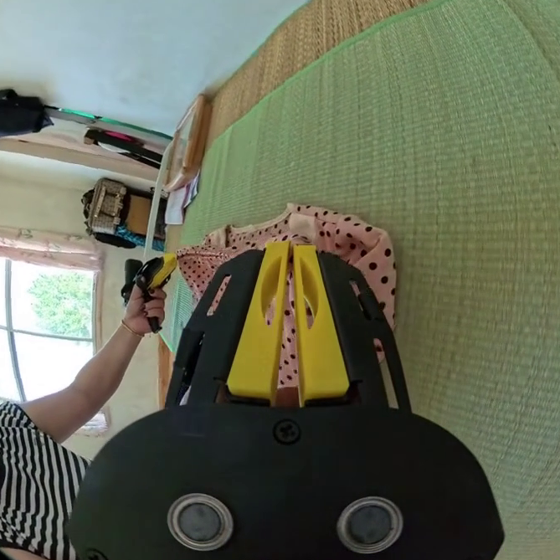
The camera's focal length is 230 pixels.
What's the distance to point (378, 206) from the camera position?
About 0.232 m

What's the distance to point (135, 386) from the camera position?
About 2.951 m

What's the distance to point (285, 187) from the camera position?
About 0.366 m

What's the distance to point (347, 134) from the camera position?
About 0.265 m

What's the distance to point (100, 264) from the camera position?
About 2.440 m

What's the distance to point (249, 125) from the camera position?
About 0.490 m

